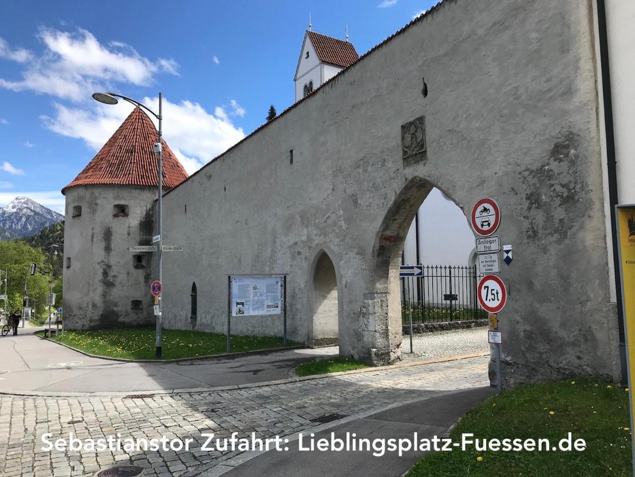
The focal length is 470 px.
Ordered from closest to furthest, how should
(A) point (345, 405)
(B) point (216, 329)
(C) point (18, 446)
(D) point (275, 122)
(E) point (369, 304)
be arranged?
(C) point (18, 446), (A) point (345, 405), (E) point (369, 304), (D) point (275, 122), (B) point (216, 329)

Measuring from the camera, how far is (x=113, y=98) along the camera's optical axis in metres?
13.8

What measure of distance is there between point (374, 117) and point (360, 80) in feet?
4.60

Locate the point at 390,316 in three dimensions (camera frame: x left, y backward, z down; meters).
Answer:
(-1.91, -12.21, 2.03)

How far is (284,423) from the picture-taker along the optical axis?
709 centimetres

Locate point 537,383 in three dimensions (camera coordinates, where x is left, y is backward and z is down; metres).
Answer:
(-3.56, -7.54, 2.35)

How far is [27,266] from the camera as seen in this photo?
252 ft

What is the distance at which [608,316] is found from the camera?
6992 millimetres

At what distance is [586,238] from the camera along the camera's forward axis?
734cm

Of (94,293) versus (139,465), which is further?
(94,293)

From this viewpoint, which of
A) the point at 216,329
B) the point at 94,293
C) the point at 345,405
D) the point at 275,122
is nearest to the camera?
the point at 345,405

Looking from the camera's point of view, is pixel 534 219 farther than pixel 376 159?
No

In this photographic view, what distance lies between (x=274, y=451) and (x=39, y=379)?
888 centimetres

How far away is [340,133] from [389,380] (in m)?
7.22

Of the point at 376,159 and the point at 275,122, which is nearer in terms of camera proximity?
the point at 376,159

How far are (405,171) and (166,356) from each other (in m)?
9.23

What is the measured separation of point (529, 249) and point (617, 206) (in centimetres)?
516

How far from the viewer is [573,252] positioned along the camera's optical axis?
24.7 feet

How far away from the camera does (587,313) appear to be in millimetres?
7293

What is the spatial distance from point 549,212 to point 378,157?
506cm

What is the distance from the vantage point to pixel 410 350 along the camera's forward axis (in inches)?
563

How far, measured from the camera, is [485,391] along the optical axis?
27.2 ft

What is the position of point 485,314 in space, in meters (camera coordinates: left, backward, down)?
(-7.91, -21.91, 3.57)
